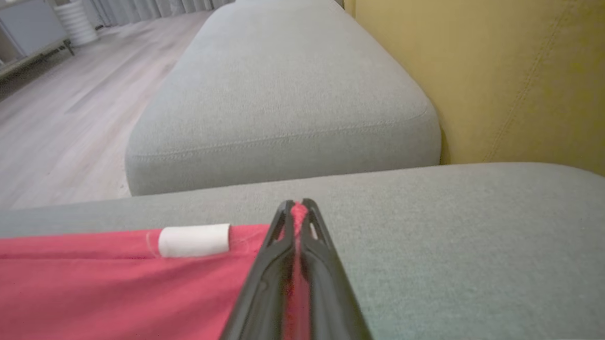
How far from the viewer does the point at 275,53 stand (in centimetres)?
57.7

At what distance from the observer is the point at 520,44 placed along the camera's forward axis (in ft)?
1.000

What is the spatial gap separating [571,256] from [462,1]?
0.381 metres

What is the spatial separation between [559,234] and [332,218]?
0.608 feet

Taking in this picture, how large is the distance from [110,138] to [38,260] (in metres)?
1.140

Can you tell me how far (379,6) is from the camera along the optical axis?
811mm

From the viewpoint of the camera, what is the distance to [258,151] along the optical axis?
1.312 feet

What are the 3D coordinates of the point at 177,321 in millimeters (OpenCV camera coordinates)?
(-73, 88, 139)

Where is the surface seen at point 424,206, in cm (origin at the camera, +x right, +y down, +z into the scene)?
(11.2, 3.4, 23.5)

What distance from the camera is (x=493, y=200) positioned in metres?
0.237

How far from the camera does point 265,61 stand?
54.9 cm

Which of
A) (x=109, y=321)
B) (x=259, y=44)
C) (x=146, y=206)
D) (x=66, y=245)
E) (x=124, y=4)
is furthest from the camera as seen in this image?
(x=124, y=4)

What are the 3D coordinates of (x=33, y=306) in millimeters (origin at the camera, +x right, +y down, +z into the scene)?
(-181, 91, 151)

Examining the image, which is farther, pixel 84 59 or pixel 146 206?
pixel 84 59

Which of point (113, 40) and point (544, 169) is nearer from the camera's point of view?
point (544, 169)

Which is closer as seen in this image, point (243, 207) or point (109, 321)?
point (109, 321)

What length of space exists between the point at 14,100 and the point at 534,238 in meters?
2.616

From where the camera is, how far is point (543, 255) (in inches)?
7.32

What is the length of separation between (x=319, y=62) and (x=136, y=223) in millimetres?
436

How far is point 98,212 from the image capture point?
0.896ft

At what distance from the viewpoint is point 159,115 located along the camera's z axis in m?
0.448

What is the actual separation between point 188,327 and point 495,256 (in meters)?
0.217

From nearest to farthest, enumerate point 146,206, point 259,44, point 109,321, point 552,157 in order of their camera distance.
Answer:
point 109,321 → point 146,206 → point 552,157 → point 259,44
